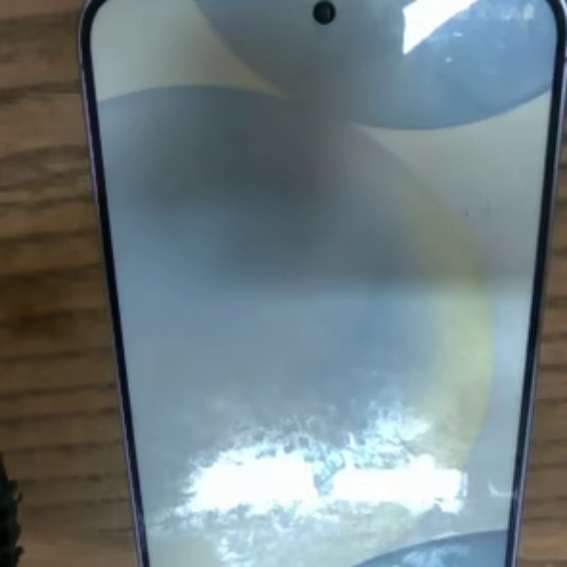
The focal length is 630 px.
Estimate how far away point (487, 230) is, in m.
0.108
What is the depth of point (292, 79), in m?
0.100
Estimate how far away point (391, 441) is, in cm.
11.9
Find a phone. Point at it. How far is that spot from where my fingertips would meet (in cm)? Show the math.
Where the fingertips would meet: at (307, 489), depth ≈ 9.5 cm
Phone: at (326, 106), depth ≈ 10.1 cm
Ahead = object depth - fingertip depth = 10.1 - 9.5 = 0.6 cm
Right of the fingertips ≈ 0.3 cm
Down from the fingertips ≈ -6.0 cm
Straight-line distance = √(ahead² + right² + down²) = √(0.6² + 0.3² + (-6.0)²) = 6.0 cm
